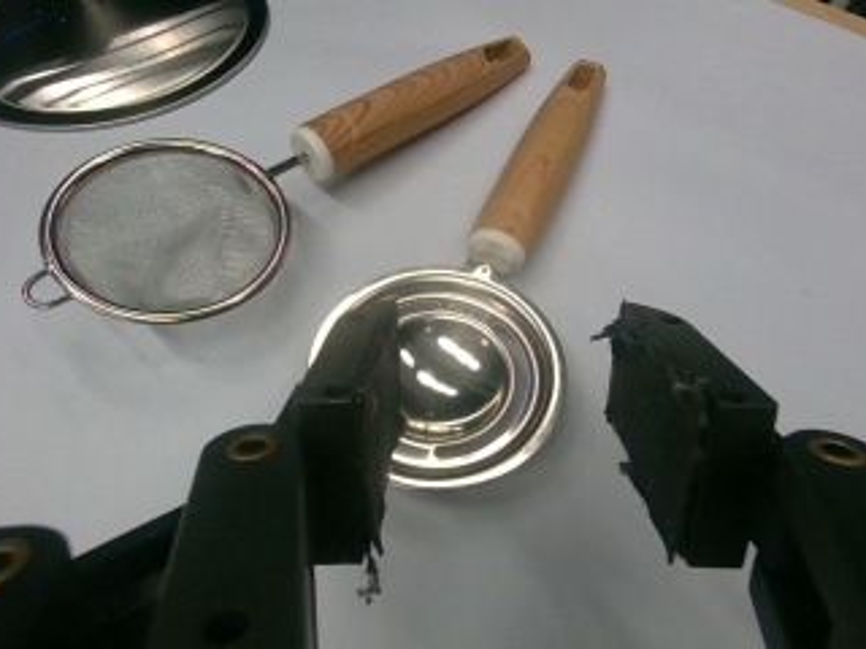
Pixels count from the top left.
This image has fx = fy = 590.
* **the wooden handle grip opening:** 2.0 centimeters
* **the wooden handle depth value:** 22.2 centimeters
